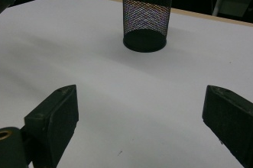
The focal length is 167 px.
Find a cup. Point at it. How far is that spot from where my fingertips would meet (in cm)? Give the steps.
Where the fingertips would meet: at (138, 93), depth ≈ 11.2 cm
Cup: at (145, 20), depth ≈ 25.5 cm
Ahead = object depth − fingertip depth = 25.5 − 11.2 = 14.3 cm
Right of the fingertips ≈ 2.2 cm
Down from the fingertips ≈ -10.3 cm
Straight-line distance = √(ahead² + right² + down²) = √(14.3² + 2.2² + (-10.3)²) = 17.8 cm
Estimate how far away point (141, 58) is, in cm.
28.1
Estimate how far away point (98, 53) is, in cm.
29.4
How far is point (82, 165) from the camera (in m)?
0.155
